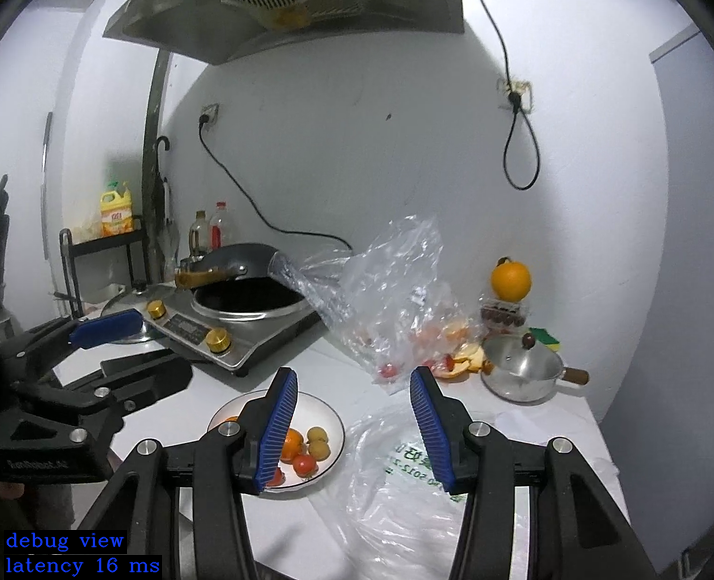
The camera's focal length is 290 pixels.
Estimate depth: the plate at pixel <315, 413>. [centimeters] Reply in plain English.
About 37.6 centimetres.

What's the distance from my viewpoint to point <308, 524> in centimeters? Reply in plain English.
22.7 centimetres from the camera.

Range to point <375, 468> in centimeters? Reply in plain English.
Roughly 28.6 centimetres from the viewpoint.

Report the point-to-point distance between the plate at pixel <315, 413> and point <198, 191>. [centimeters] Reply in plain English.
I get 93.9 centimetres.

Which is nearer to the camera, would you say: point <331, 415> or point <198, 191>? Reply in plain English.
Point <331, 415> is nearer the lens.

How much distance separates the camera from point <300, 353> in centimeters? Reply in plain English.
Depth: 56.3 centimetres.

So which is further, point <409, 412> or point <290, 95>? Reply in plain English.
It's point <290, 95>.

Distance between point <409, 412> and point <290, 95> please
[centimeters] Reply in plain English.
~88.9 centimetres

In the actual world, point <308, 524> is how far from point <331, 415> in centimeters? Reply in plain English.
Close to 15.6 centimetres.

